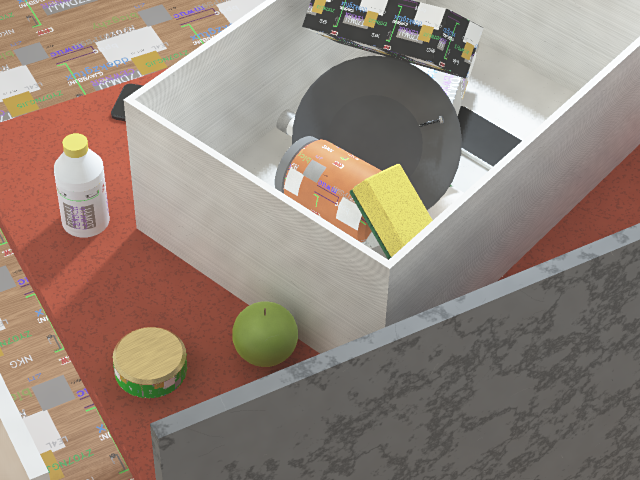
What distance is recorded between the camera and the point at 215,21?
3287 millimetres

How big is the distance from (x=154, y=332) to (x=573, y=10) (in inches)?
28.74

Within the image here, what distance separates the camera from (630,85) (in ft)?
6.216

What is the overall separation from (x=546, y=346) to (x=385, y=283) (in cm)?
21.7

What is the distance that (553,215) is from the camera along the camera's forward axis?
1.914 meters

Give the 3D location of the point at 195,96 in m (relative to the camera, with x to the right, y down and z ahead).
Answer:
(-0.154, -0.178, 1.858)

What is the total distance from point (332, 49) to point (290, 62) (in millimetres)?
94

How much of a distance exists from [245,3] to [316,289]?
68.16 inches

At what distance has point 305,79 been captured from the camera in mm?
2049

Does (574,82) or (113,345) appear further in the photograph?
(574,82)

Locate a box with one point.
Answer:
(399, 31)

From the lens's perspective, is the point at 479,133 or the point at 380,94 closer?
the point at 380,94

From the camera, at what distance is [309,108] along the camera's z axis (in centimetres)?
185.3

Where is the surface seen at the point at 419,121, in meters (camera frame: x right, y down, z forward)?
(0.125, -0.149, 1.883)

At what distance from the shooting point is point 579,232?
6.335ft

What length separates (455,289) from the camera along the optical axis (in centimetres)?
177.1

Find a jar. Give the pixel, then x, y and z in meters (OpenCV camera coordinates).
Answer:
(326, 184), at (0.007, -0.064, 1.729)

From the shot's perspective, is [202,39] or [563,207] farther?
[202,39]

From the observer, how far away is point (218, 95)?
189.8 centimetres
